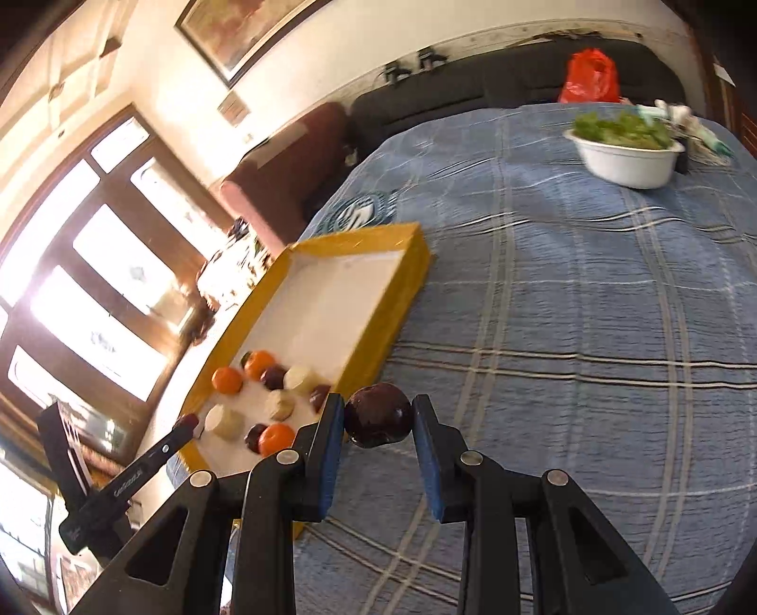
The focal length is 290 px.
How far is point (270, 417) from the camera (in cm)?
24.9
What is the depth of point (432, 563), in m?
0.130
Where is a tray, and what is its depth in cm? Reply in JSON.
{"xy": [411, 279], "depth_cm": 26.3}
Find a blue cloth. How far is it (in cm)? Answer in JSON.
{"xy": [592, 331], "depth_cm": 16.5}
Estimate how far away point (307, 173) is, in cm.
138.4
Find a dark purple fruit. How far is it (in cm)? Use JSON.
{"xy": [377, 415], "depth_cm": 11.2}
